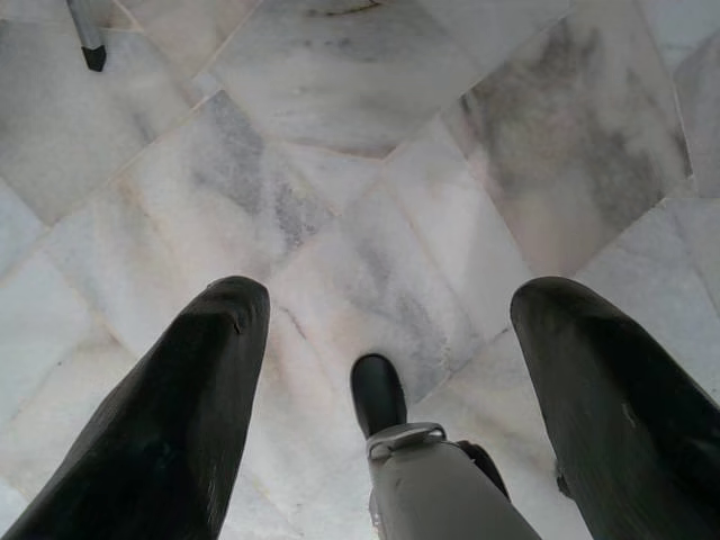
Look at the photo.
What depth does the camera see the spot at pixel (x=314, y=460) at?
A. 37.9 centimetres B. 111.5 centimetres C. 65.0 centimetres D. 22.1 centimetres
-> C. 65.0 centimetres
How far is the spot at pixel (x=277, y=108) from me, looking through this camera?
A. 15.1 centimetres B. 40.8 centimetres C. 67.0 centimetres D. 24.8 centimetres
-> C. 67.0 centimetres
What's the distance to the spot at pixel (x=558, y=252) from the camera position?
A. 66.9 centimetres B. 96.4 centimetres C. 46.4 centimetres
-> A. 66.9 centimetres
Say the depth of the spot at pixel (x=270, y=507).
A. 30.1 centimetres B. 64.2 centimetres
-> B. 64.2 centimetres
i need the depth for the spot at pixel (x=417, y=303)
A. 28.4 centimetres B. 66.2 centimetres C. 43.3 centimetres D. 18.6 centimetres
-> B. 66.2 centimetres
Work out how far the spot at pixel (x=626, y=185) is from the camera's viewpoint.
A. 67.5 centimetres B. 142.2 centimetres
-> A. 67.5 centimetres
